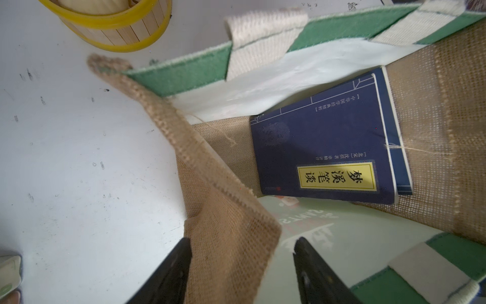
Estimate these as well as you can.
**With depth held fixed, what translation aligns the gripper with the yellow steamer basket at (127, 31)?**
15.8 cm left, 11.8 cm up

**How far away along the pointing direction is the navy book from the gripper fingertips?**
13.3 cm

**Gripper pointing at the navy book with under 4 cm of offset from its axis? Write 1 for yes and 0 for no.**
0

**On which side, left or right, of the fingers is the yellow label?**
right

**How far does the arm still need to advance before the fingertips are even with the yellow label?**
10.8 cm

